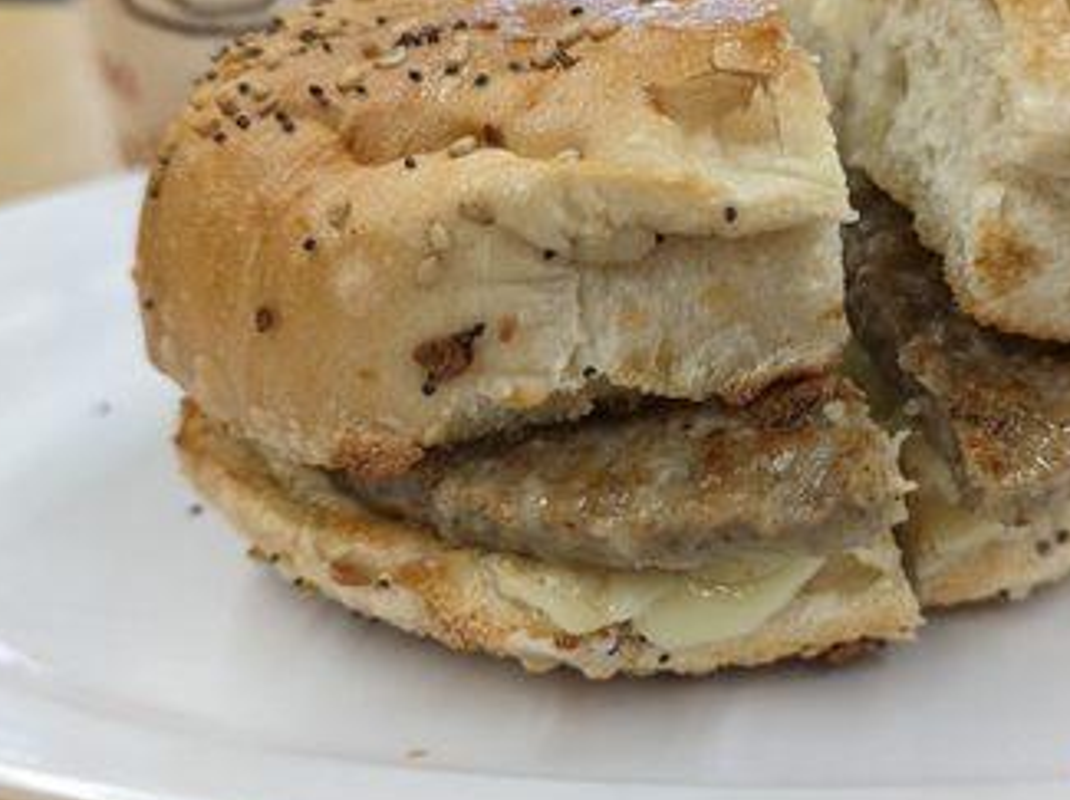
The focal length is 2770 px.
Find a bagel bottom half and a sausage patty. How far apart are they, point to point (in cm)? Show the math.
Bagel bottom half: at (482, 594), depth ≈ 31.8 cm
Sausage patty: at (663, 482), depth ≈ 31.4 cm
Difference in the image plane ≈ 2.4 cm
Depth difference = 31.8 - 31.4 = 0.4 cm
Distance = sqrt(difference in the image plane^2 + depth difference^2) = sqrt(2.4^2 + 0.4^2) = 2.4 cm
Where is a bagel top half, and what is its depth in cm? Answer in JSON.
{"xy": [498, 205], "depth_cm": 30.6}
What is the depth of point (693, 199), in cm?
30.4
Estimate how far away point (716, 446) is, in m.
0.32
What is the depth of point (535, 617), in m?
0.32
